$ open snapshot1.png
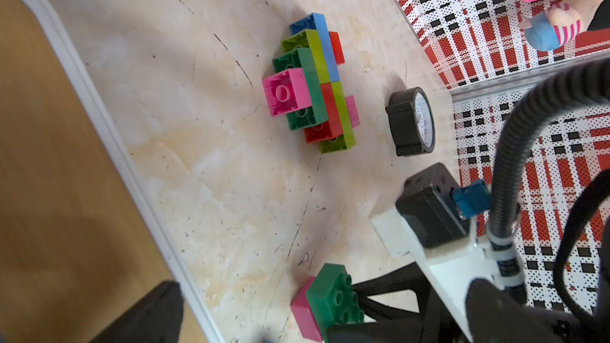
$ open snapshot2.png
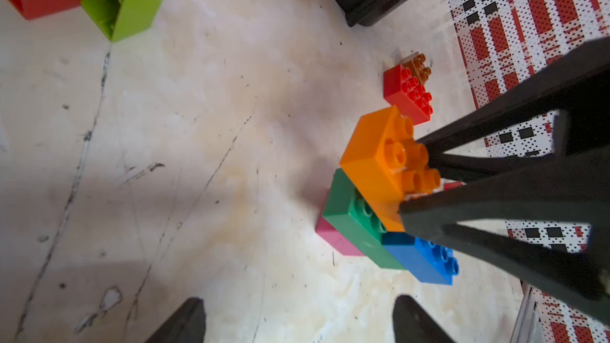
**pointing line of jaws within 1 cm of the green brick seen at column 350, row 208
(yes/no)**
No

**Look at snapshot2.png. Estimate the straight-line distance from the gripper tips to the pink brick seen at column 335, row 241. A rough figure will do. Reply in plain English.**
From the fingertips, the distance to the pink brick seen at column 335, row 241 comes to 8 cm.

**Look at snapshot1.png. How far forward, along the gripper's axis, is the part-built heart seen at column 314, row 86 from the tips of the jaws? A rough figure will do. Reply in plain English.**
The forward offset of the part-built heart seen at column 314, row 86 from the gripper's fingertips along the tool axis is 19 cm.

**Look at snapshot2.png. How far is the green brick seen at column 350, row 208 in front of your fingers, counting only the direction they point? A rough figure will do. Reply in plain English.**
The gripper's remaining advance to be level with the green brick seen at column 350, row 208 is 5 cm.

